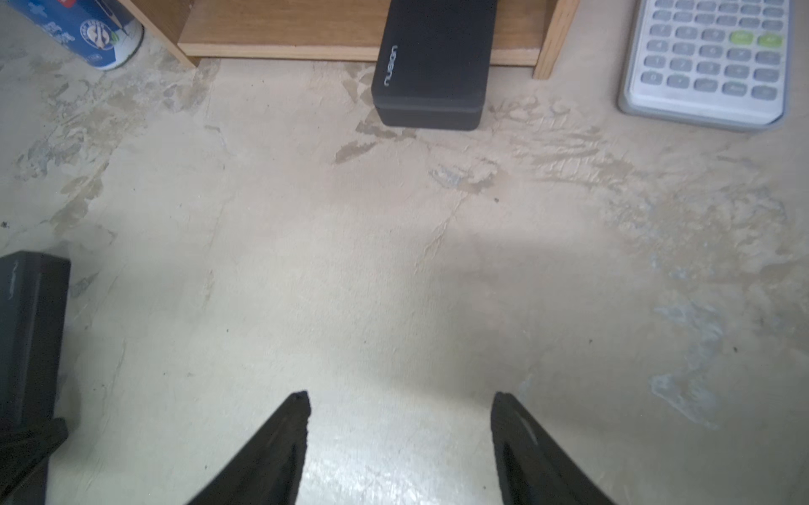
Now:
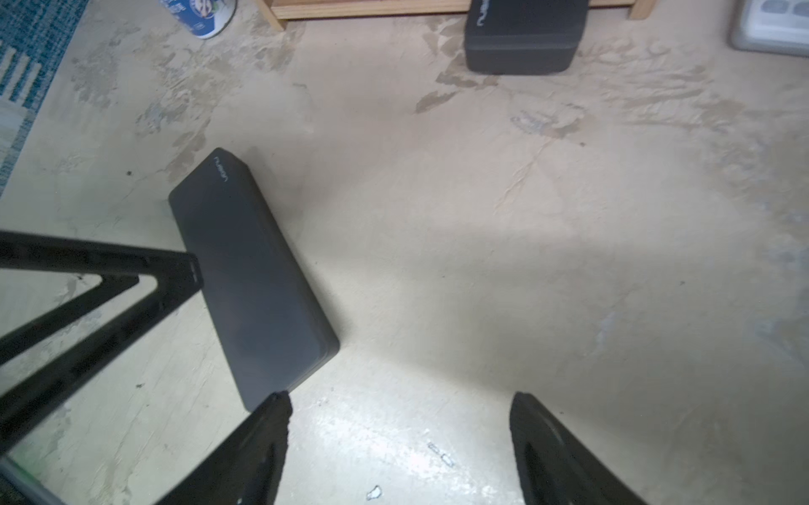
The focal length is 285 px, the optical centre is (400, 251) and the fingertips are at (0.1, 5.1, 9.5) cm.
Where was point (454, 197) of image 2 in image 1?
[374, 254]
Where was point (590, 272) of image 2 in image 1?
[507, 333]
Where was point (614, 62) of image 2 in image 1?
[522, 119]
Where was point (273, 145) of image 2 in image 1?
[181, 195]
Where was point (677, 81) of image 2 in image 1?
[577, 140]
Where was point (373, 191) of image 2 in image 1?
[291, 247]
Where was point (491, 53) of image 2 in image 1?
[400, 112]
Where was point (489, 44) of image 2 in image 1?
[397, 104]
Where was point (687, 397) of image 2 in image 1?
[599, 460]
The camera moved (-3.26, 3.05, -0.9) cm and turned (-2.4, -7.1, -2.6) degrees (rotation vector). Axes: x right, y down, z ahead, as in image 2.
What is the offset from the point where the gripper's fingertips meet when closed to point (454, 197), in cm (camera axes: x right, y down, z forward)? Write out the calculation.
In image 1: (374, 254)
Lens distortion: small, but non-square pixels can throw off triangulation
Depth by eye: about 20.8 cm
Right of the camera: about 4.0 cm
Down from the camera: about -3.7 cm
Offset = (right, down, depth) - fingertips = (4.0, -3.7, 20.8) - (0.1, 5.1, 9.5) = (3.9, -8.8, 11.3) cm
Between the fingers? no
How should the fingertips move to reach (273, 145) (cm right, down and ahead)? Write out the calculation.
In image 1: (181, 195)
Lens distortion: small
Without the rotation = (181, 195) rotated by (2.4, 7.1, 2.6) degrees = (234, 179)
Parallax in x = 234 - 273 = -39 px
Pixels from centre = 234 - 400 = -166 px
Depth = (focal length * move right - pixels from centre * move ahead) / parallax = (285 * (-3.26) - (-166) * (-0.9)) / (-39) = (-929.1 - 149.4) / (-39) = -1078.5 / (-39) = 27.7 cm
Right of the camera: about -12.3 cm
Down from the camera: about -9.6 cm
Offset = (right, down, depth) - fingertips = (-12.3, -9.6, 27.7) - (0.1, 5.1, 9.5) = (-12.4, -14.7, 18.2) cm
Between the fingers? no
